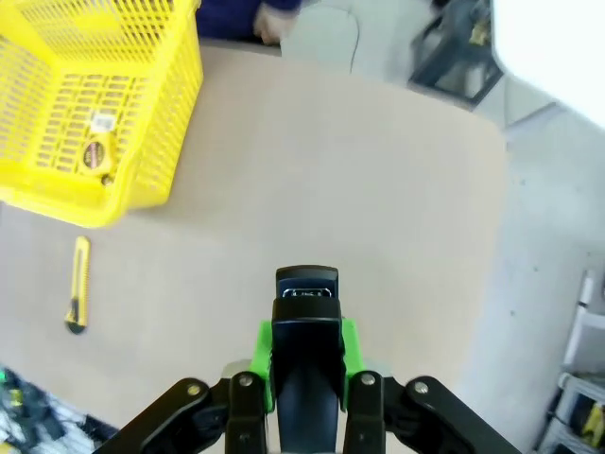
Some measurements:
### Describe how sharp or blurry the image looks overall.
Somewhat soft and blurry

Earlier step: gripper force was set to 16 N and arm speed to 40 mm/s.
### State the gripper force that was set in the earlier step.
16 N

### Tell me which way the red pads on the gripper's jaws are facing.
The gripper's pads are green, not red

### How long would a straight line from the round yellow tape measure located at column 96, row 153 to the surface at column 281, row 169 be? Reply in plain English.
The round yellow tape measure located at column 96, row 153 and the surface at column 281, row 169 are 25.8cm apart.

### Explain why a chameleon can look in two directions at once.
A chameleon can move each of its eyes independently of the other.

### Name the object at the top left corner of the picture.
A yellow plastic basket

### Report the depth value at the surface at column 241, row 384. Reply in plain English.
The depth of the surface at column 241, row 384 is 9.9cm.

